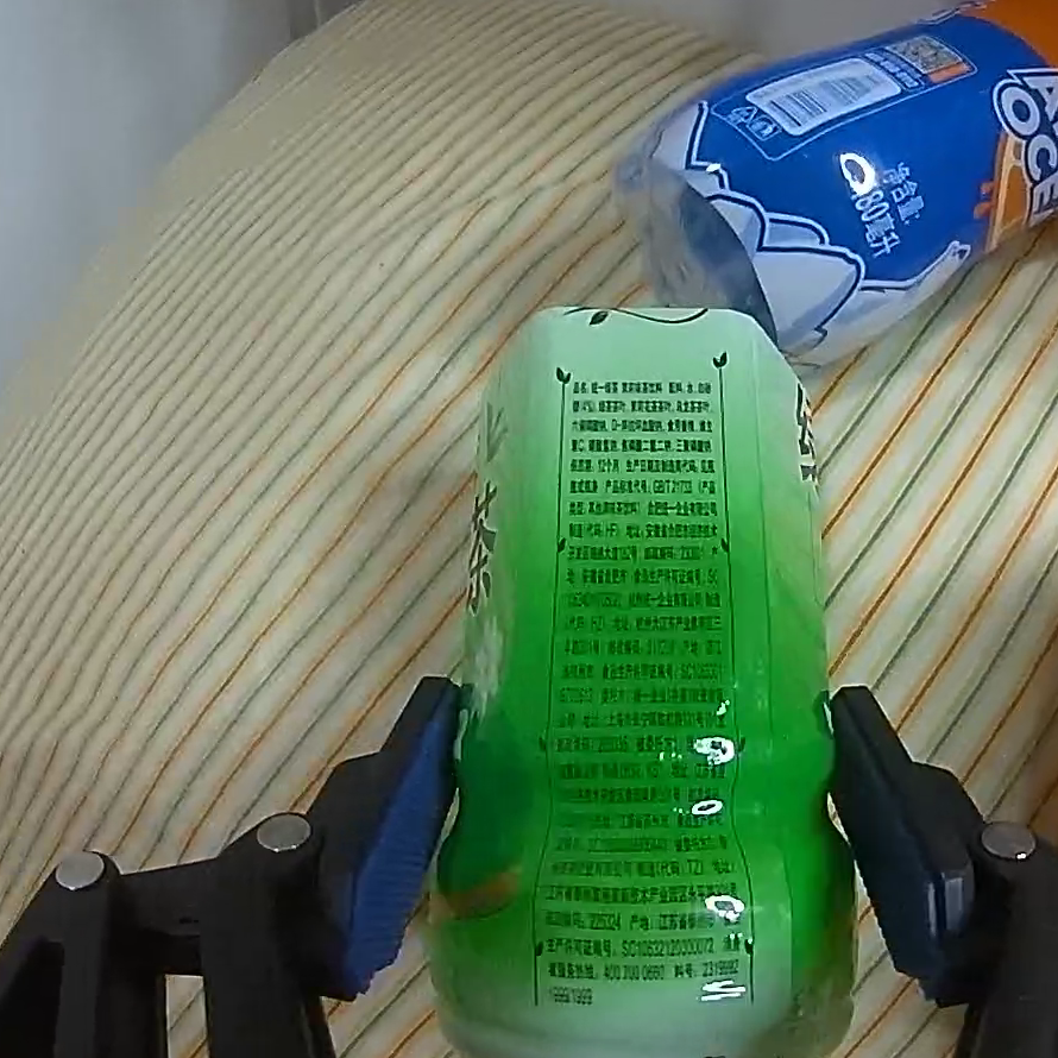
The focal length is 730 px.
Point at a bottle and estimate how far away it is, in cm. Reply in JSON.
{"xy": [641, 911], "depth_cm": 7.6}
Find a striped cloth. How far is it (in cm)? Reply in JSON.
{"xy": [186, 584], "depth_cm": 16.7}
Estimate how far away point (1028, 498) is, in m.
0.148
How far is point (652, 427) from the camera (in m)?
0.105
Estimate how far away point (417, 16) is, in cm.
25.1
